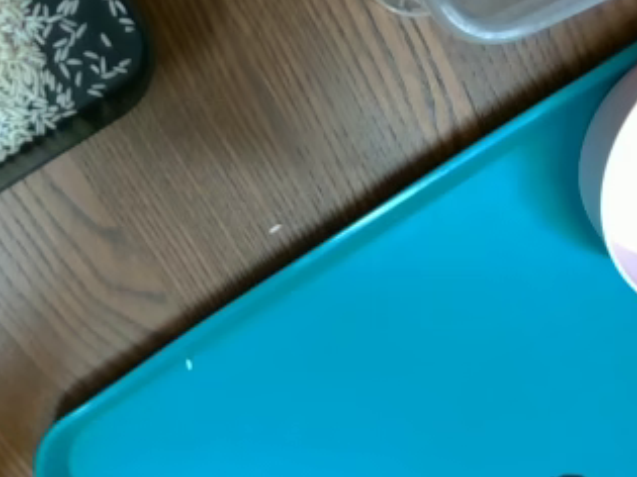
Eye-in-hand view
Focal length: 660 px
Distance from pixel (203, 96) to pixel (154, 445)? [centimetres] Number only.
18.3
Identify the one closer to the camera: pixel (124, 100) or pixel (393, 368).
pixel (124, 100)
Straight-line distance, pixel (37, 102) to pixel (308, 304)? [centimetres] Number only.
15.4
